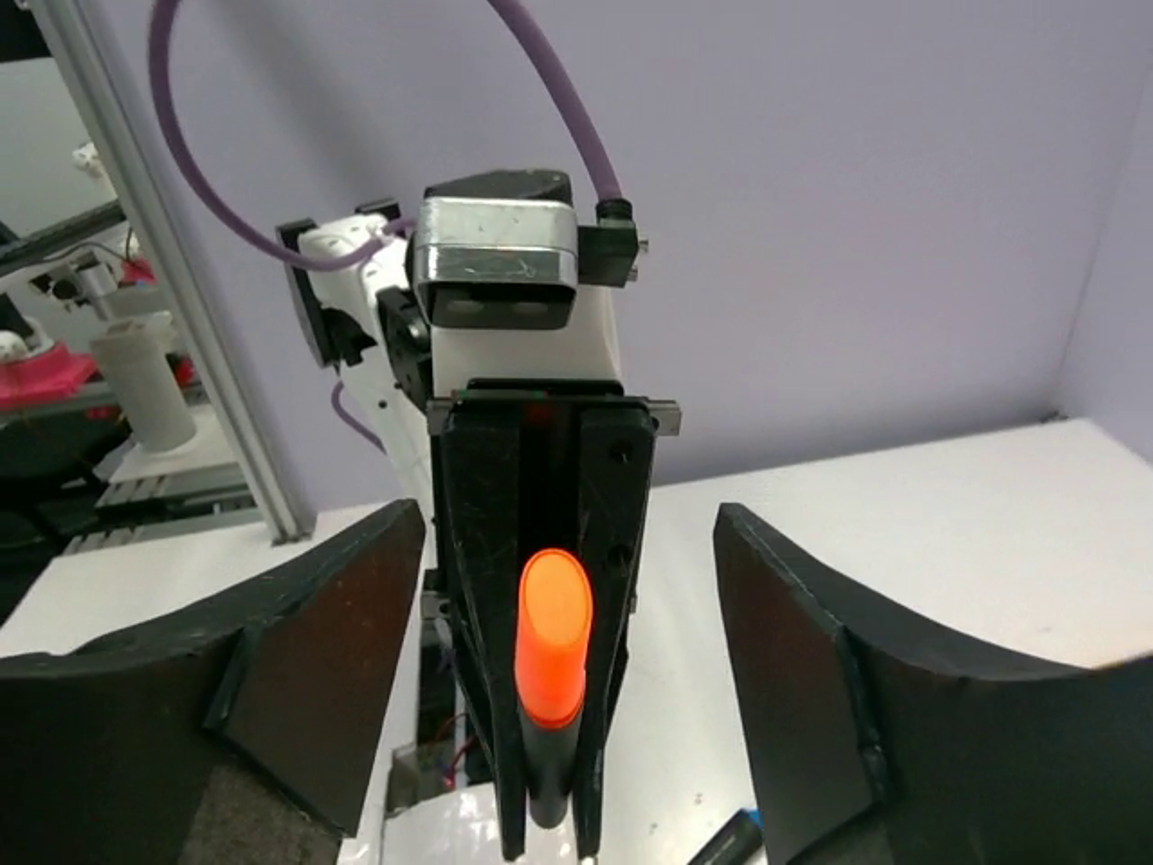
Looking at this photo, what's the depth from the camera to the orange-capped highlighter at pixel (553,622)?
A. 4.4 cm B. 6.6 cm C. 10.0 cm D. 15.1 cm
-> D
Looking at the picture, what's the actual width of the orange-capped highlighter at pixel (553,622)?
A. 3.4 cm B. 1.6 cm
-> B
